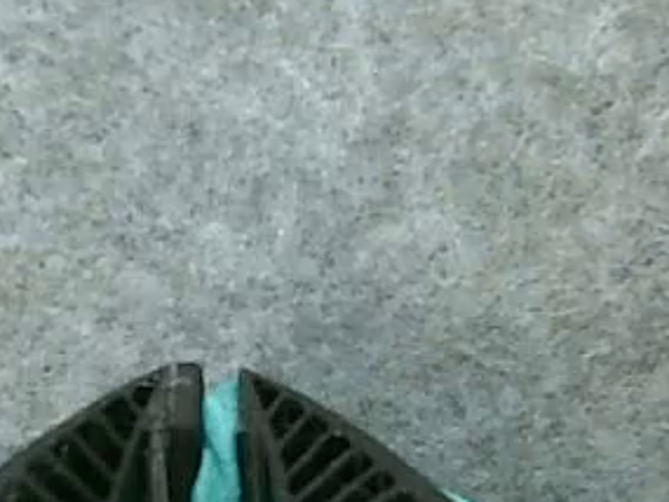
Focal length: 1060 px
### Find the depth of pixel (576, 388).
0.147 metres

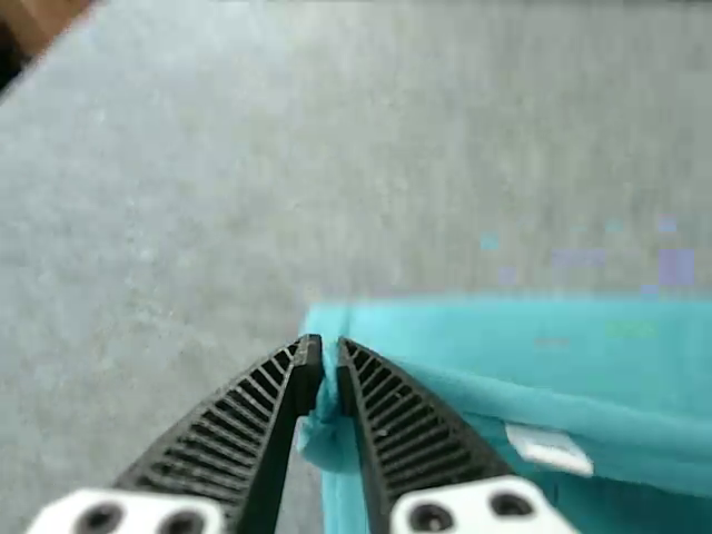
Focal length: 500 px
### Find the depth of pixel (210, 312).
0.259 metres

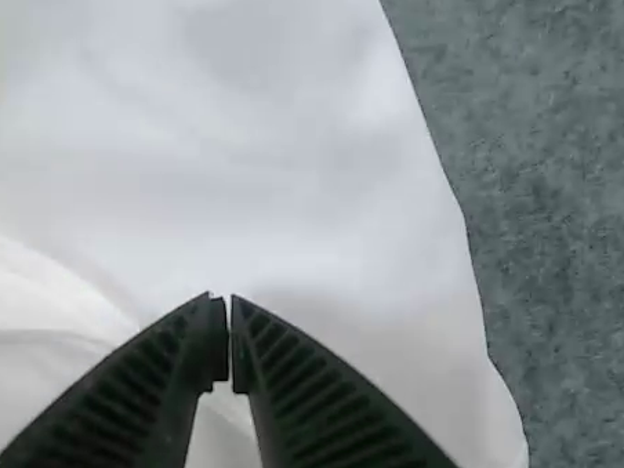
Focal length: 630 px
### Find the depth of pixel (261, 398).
0.102 metres

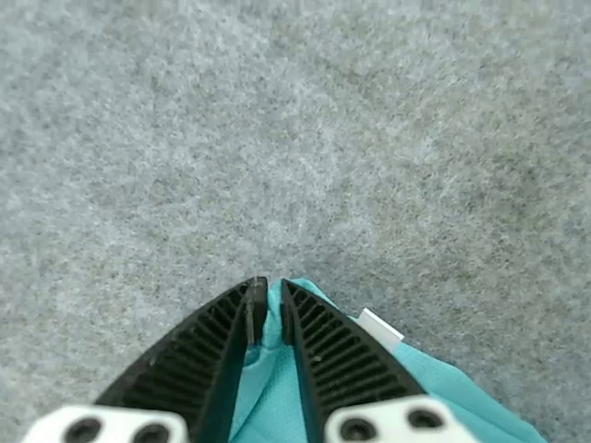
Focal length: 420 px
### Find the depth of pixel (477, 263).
0.142 metres

